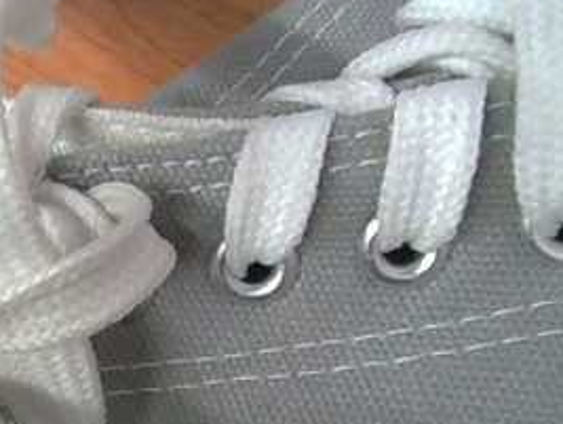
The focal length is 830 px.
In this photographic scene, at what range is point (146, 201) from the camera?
85mm

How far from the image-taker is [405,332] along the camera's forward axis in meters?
0.093

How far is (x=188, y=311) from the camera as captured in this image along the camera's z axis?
0.093m

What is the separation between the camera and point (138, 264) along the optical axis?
81 mm

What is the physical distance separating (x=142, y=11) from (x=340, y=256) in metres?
0.107

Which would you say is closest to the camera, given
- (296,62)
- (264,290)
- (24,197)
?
(24,197)

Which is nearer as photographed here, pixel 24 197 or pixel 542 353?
pixel 24 197

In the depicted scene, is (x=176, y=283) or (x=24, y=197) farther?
(x=176, y=283)

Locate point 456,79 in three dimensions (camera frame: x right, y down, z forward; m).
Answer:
(0.018, -0.014, 0.093)

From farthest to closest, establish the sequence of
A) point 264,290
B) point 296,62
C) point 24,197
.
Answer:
point 296,62
point 264,290
point 24,197

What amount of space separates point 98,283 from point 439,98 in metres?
0.039

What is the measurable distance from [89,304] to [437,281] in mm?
38

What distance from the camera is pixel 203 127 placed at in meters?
0.090

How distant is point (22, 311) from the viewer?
0.242 feet

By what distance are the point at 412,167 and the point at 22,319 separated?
41mm

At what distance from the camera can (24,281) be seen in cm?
7.3

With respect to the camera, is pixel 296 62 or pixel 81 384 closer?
pixel 81 384

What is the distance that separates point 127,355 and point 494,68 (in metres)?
0.050

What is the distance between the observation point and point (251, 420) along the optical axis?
0.093m

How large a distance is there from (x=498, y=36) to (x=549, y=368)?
3.5 centimetres

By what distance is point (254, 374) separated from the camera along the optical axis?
0.093 metres

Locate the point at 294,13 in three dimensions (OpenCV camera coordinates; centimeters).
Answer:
(0.1, -2.7, 11.8)

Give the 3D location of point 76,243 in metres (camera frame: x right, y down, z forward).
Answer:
(-0.020, 0.003, 0.079)
